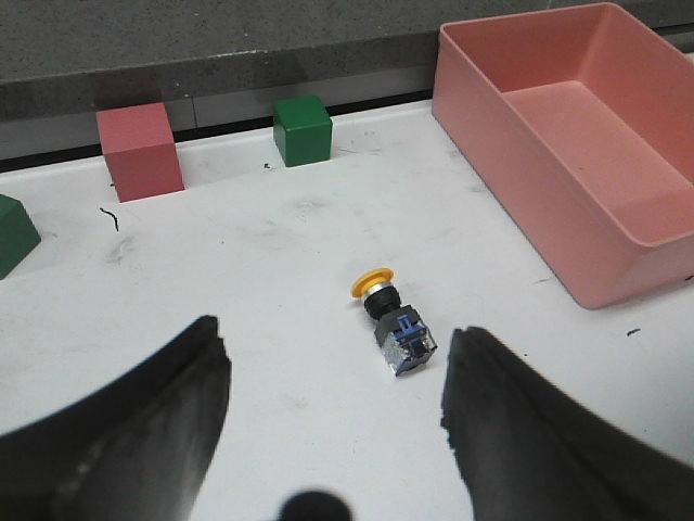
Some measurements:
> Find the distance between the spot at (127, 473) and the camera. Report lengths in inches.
It's 2.8 in away.
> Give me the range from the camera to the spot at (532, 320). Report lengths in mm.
449 mm.
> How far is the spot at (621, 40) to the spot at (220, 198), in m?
That's roughly 0.494 m.
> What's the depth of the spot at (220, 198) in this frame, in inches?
Around 20.2 in.
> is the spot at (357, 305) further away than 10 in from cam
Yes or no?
Yes
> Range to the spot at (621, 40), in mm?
624 mm, roughly.
